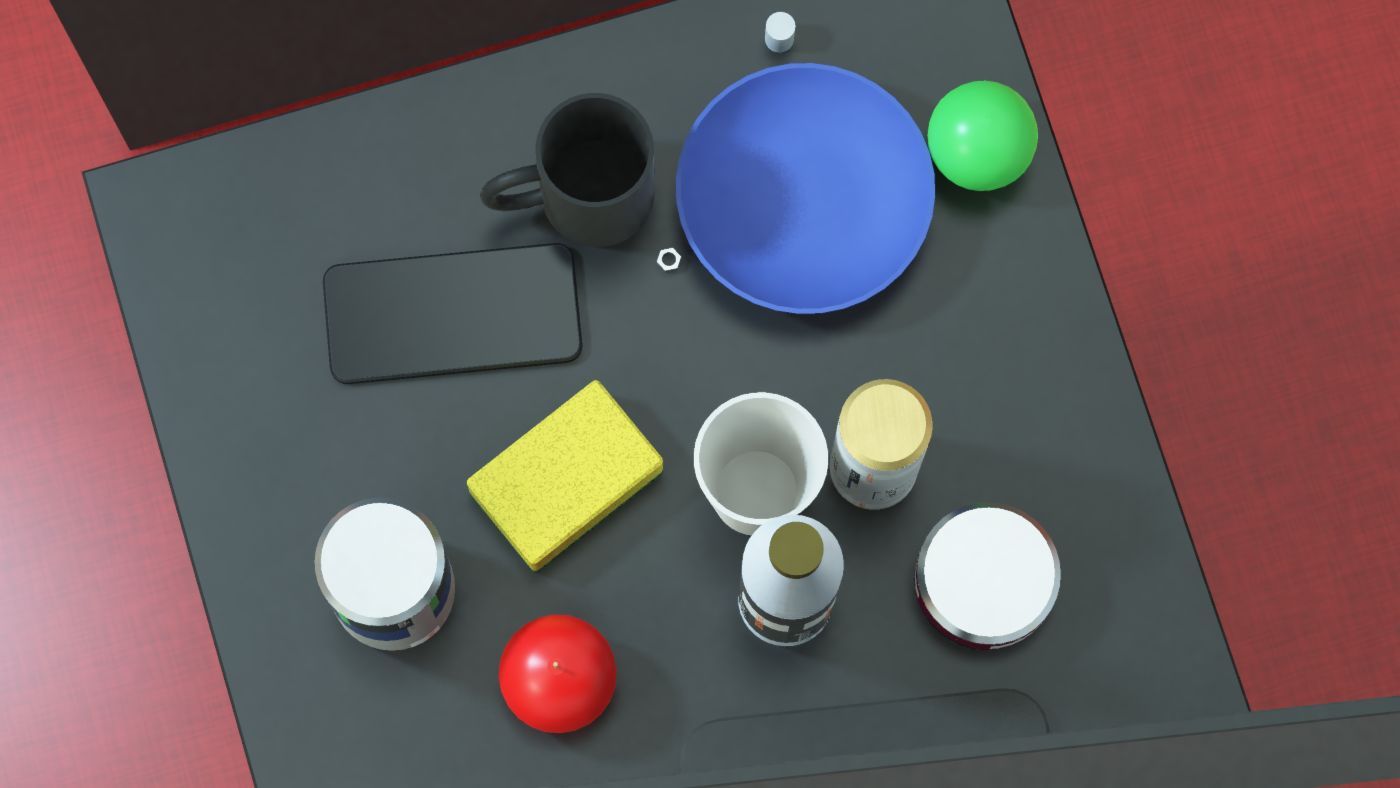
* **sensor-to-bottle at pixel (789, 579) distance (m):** 2.0
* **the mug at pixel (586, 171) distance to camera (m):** 2.2
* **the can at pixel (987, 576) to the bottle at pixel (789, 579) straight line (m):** 0.2
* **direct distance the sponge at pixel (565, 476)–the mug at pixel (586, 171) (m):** 0.2
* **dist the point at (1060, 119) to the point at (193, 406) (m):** 0.9
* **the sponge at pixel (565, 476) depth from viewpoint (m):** 2.1
